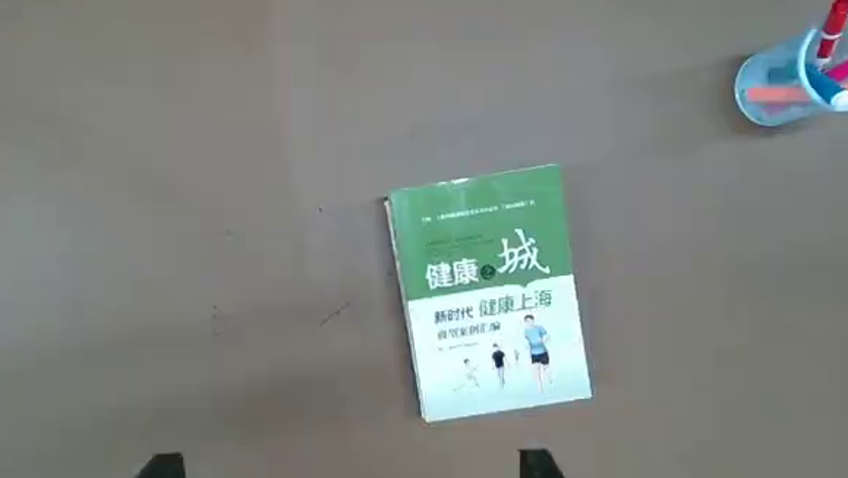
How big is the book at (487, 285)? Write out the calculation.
True size ≈ 23.8 cm
Edges: (472, 178), (506, 409)
Apparent size = √((506 - 472)² + (409 - 178)²) = 233 px
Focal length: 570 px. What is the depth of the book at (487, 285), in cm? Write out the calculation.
Distance = focal length × true size / apparent size = 570 × 23.8 / 233 = 58.2 cm
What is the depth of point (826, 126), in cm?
62.1
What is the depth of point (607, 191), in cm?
61.7
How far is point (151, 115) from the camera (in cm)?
60.5
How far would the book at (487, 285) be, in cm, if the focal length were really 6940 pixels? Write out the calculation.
Distance = focal length × true size / apparent size = 6940 × 23.8 / 233 = 708.9 cm
